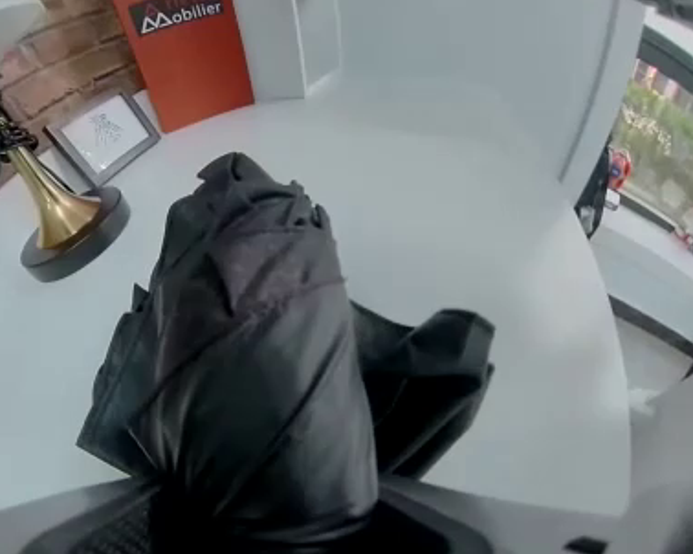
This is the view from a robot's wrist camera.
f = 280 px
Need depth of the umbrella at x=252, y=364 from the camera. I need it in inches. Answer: It's 2.8 inches away.
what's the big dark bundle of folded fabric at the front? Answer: it looks like a folded-up black umbrella.
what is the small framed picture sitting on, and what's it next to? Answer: it's on the white table, next to the gold lamp base.
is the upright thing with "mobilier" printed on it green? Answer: no, it's orange-red
